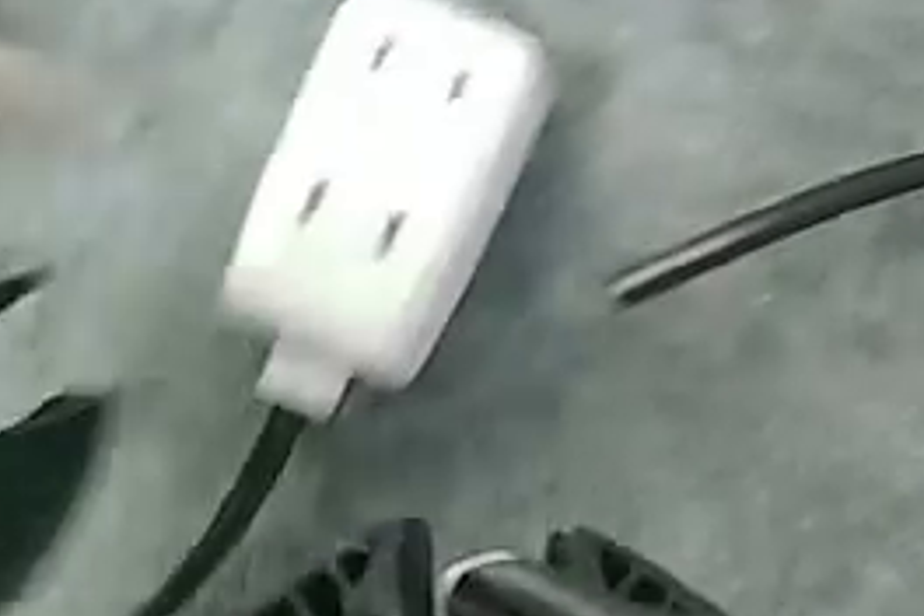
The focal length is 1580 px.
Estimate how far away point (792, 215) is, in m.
0.248
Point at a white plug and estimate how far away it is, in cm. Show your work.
Position in the image: (425, 96)
Edge pixels: (287, 405), (463, 12)
Size in pixels = sqrt((463 - 287)^2 + (405 - 12)^2) = 431 px
Physical size: about 6.6 cm
Distance from the camera = focal length * physical size / size in pixels = 1580 * 6.6 / 431 = 24.2 cm
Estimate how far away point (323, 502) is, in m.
0.245
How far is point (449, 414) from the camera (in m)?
0.247
